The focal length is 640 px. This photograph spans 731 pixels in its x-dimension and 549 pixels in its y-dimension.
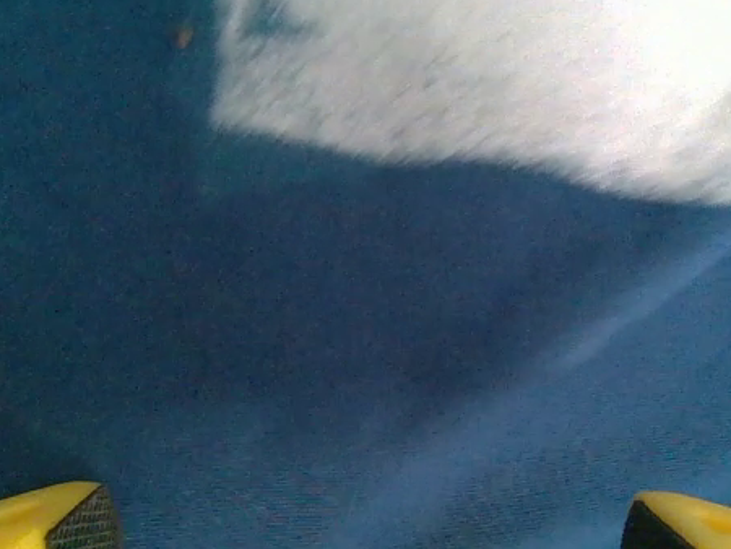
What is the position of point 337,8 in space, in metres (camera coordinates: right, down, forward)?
(-0.004, -0.040, 0.098)

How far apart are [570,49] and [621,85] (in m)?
0.014

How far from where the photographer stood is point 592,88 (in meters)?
0.120

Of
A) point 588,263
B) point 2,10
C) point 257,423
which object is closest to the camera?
point 2,10

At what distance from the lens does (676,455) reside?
14.4cm

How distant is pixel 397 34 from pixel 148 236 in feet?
0.164

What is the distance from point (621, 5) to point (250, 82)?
0.240 feet

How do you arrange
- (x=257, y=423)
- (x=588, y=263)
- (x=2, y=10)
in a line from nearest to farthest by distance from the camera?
(x=2, y=10)
(x=257, y=423)
(x=588, y=263)

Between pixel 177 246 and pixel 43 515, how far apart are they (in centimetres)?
4.0

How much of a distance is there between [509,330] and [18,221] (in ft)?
0.270

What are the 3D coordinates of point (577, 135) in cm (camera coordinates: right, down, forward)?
(4.0, -2.6, 12.1)

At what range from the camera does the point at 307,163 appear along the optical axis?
0.099m

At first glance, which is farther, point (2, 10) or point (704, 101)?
point (704, 101)

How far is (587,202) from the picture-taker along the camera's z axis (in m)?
0.123

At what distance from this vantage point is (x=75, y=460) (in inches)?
3.62

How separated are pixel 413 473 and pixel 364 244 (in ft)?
0.140

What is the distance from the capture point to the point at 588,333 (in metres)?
0.127

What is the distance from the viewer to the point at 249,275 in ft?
0.322

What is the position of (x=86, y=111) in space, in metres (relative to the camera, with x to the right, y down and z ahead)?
(-0.037, -0.022, 0.086)

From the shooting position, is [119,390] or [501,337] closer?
[119,390]

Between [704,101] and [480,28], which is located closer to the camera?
[480,28]

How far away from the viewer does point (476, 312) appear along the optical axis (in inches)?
4.53

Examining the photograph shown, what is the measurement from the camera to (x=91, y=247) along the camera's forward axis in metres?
0.089
